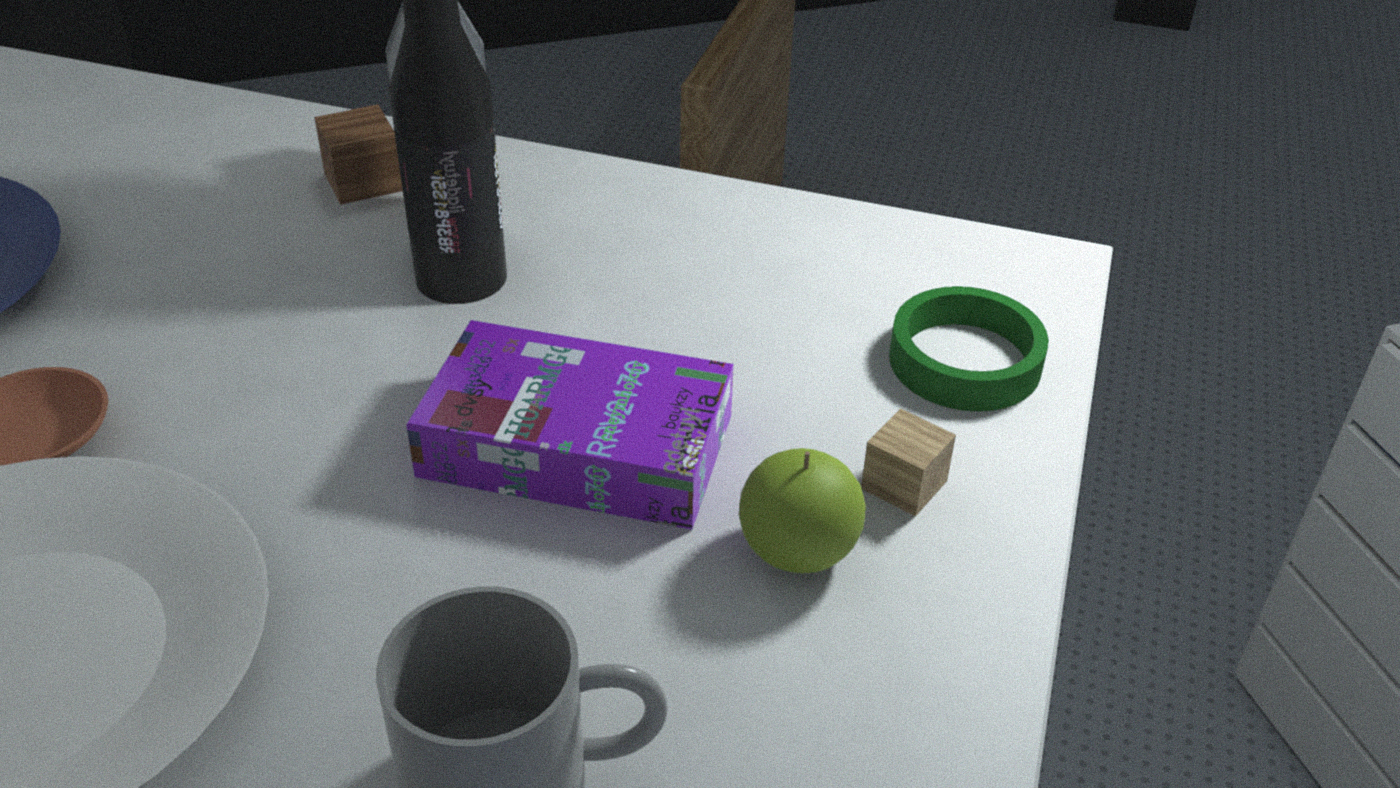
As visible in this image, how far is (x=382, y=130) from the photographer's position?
0.950m

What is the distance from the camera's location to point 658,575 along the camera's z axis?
2.298ft

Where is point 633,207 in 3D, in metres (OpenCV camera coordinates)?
(-0.047, -0.133, 0.966)

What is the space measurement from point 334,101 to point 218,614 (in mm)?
2474

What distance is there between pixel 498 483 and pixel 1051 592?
297mm

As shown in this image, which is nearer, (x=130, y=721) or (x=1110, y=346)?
(x=130, y=721)

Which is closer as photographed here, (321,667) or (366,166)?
(321,667)

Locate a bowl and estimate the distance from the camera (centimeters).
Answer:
[48, 413], 78.0 centimeters

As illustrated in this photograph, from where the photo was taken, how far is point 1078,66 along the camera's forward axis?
3149mm

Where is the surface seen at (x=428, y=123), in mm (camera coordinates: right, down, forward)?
(-158, -157, 790)

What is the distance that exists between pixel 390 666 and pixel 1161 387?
1931 mm

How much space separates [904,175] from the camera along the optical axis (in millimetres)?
2764

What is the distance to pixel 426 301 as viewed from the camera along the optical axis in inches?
34.48

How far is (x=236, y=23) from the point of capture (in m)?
2.930

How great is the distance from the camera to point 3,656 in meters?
0.647

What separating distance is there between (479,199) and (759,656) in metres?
0.343

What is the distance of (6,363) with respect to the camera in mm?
820

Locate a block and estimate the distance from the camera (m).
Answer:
(907, 461), 0.718 m
